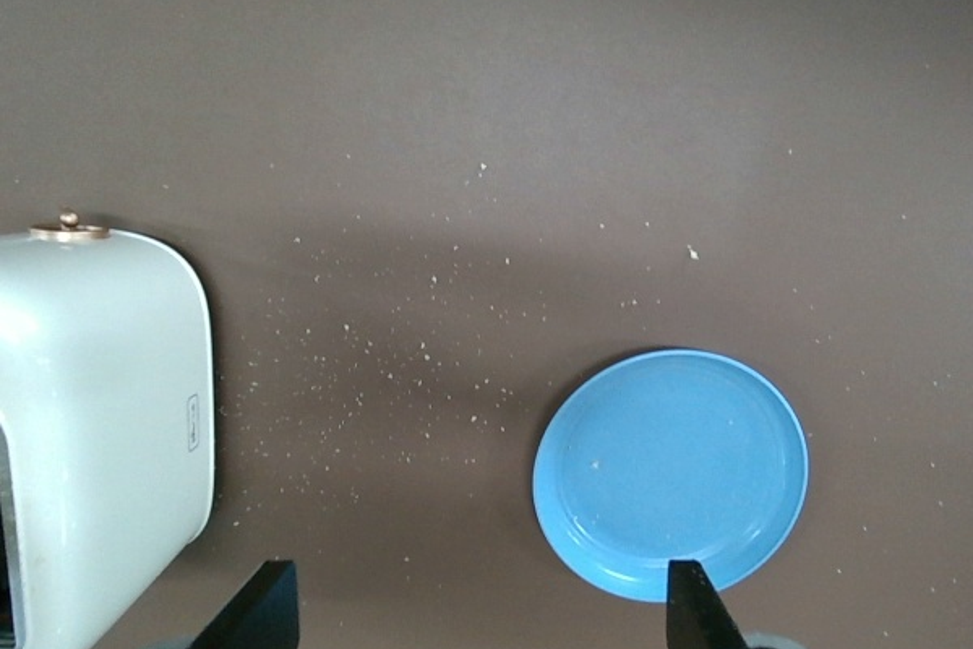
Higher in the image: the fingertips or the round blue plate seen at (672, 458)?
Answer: In the image, the round blue plate seen at (672, 458) appears higher than the fingertips.
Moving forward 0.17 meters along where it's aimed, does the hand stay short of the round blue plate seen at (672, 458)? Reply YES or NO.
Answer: YES
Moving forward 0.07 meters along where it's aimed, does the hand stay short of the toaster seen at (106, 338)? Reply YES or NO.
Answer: YES
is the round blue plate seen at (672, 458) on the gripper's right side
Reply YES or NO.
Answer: YES
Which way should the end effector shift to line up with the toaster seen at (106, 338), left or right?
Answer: Left, as far as I can tell.
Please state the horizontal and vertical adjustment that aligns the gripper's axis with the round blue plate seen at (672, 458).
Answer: It's 0.119 meters to the right and 0.054 meters down.
